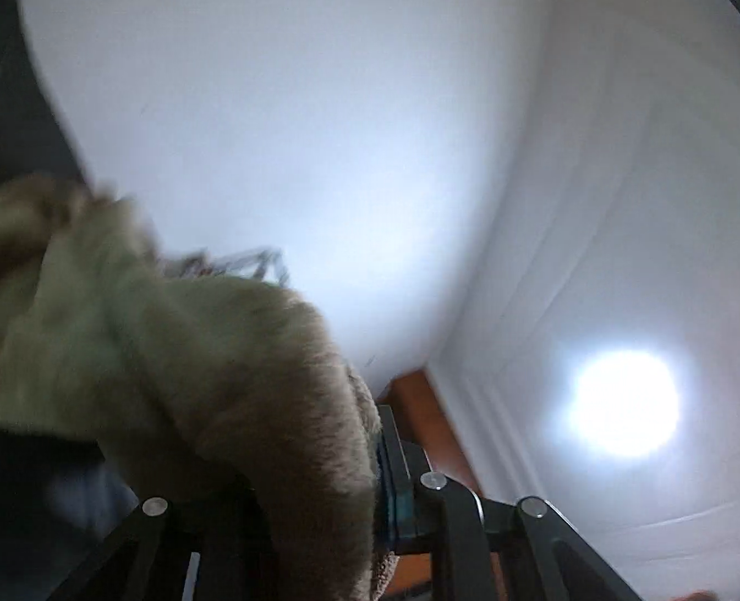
- Depth order question: does the spot at (378, 114) come after the spot at (582, 419) going away from the camera? Reply YES or NO.
= NO.
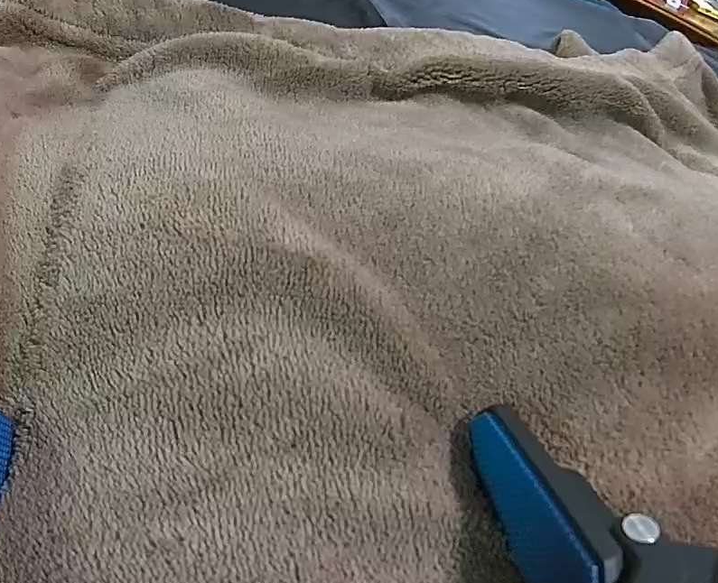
- Depth order question: does the spot at (369, 327) come after the spot at (267, 535) going away from the camera? Reply YES or NO.
= YES.
